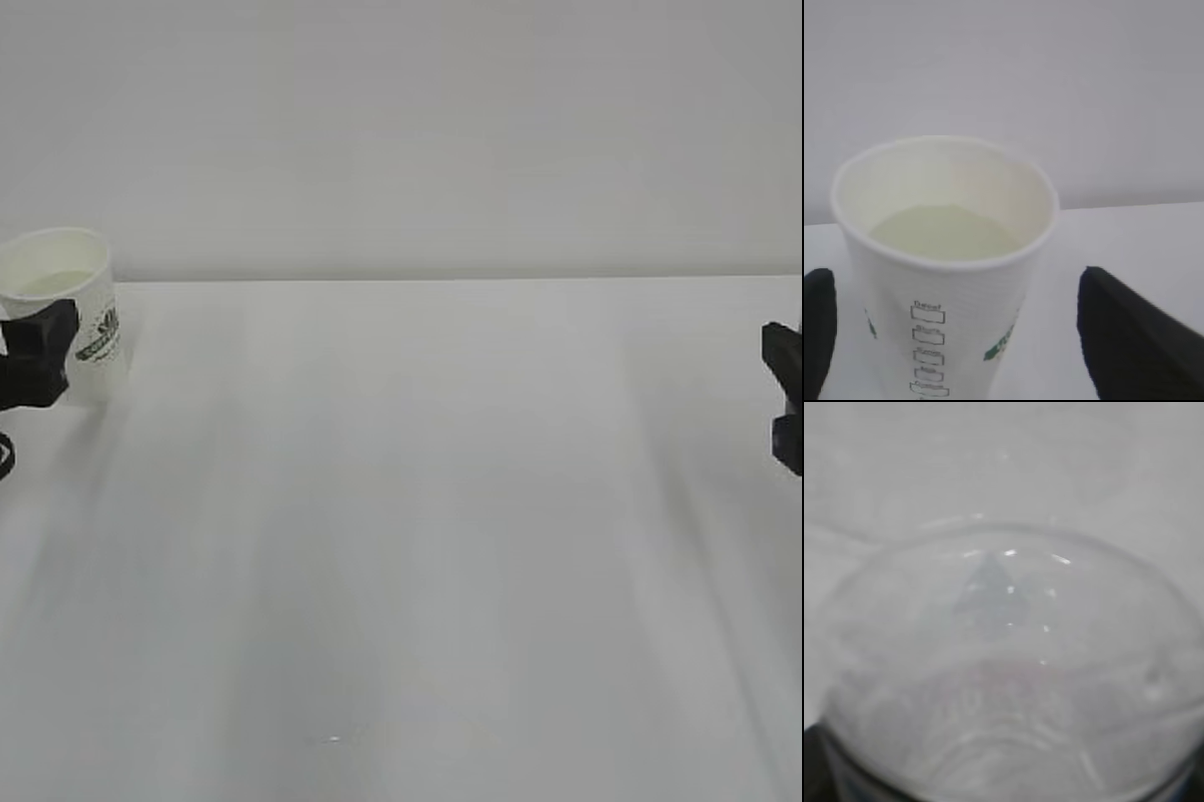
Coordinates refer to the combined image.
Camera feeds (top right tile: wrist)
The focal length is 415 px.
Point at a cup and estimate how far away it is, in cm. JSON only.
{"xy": [945, 287], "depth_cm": 12.8}
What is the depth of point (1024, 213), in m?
0.172
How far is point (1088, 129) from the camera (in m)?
0.337
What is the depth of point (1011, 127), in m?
0.326
